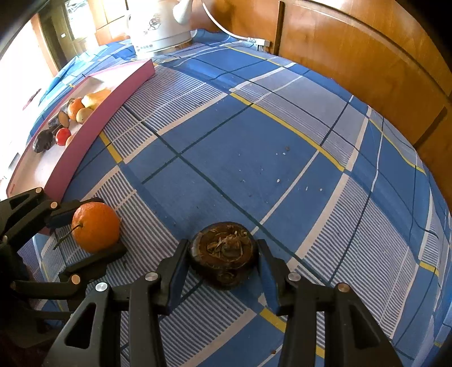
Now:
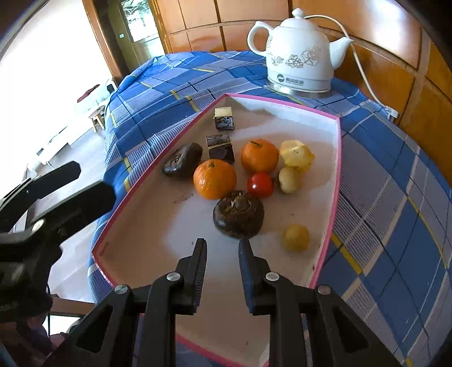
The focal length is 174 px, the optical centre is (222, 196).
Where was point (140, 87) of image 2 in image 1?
[60, 86]
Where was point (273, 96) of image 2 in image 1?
hidden
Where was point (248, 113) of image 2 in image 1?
[101, 83]
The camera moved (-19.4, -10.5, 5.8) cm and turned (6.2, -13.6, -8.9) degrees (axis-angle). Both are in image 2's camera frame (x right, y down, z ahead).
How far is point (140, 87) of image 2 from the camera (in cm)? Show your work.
In image 1: (60, 86)
Lens distortion: too large to triangulate
Estimated depth ≈ 48.6 cm
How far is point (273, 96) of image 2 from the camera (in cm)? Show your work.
In image 1: hidden, so can't triangulate
Estimated depth ≈ 28.6 cm
